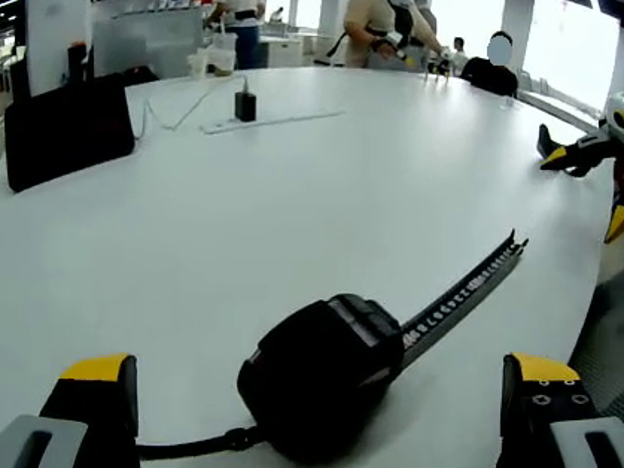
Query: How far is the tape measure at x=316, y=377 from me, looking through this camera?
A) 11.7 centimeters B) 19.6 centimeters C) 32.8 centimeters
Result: A
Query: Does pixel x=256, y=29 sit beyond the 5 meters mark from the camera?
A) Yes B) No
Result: B
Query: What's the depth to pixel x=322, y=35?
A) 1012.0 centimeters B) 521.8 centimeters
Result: B
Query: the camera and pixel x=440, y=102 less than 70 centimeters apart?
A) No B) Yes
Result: A
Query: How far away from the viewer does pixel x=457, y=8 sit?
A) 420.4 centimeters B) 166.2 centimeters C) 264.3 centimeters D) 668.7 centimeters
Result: A
